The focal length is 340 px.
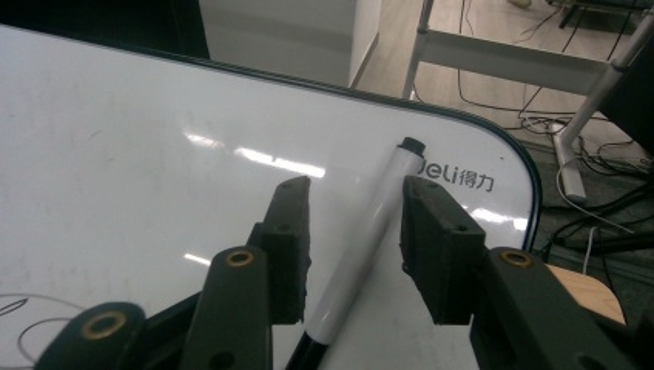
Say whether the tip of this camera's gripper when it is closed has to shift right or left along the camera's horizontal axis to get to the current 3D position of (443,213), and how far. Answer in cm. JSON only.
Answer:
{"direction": "right", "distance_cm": 1.9}

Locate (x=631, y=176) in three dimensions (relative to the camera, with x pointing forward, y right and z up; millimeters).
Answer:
(1437, 1317, 35)

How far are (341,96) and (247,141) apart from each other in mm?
41

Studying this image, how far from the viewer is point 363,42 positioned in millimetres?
1695

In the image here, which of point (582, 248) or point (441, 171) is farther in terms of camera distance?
point (582, 248)

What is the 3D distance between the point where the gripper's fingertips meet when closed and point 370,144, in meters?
0.026

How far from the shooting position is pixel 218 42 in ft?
5.057

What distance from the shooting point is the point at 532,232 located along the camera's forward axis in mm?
112

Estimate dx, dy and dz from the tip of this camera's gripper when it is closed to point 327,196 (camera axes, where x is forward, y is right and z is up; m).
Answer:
(0.014, -0.008, 0.002)

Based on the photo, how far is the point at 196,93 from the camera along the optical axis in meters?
0.138

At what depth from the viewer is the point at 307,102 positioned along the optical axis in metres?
0.130

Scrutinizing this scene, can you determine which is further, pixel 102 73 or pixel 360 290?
pixel 102 73

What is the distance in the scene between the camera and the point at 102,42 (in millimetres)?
146

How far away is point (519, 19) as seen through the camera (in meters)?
2.087

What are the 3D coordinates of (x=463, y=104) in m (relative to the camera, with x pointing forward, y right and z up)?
(1.723, 0.707, 0.416)

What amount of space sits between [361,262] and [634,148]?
6.737 feet

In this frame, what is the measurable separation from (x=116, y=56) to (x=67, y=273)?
96mm

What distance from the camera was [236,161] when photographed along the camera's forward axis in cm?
13.3

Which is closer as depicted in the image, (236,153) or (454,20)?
(236,153)

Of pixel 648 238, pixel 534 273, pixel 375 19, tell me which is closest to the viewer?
pixel 534 273

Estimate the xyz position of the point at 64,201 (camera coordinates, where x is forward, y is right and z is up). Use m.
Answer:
(0.145, -0.114, -0.007)

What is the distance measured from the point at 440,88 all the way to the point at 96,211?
1.885 metres

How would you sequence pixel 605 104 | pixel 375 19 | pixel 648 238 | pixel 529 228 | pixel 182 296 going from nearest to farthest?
1. pixel 529 228
2. pixel 182 296
3. pixel 648 238
4. pixel 605 104
5. pixel 375 19

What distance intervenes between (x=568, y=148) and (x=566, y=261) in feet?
1.939

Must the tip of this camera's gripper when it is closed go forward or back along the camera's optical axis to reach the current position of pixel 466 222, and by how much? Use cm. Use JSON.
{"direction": "back", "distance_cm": 3.7}

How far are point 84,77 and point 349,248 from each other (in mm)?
138

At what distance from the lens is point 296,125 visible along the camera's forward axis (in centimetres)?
13.0
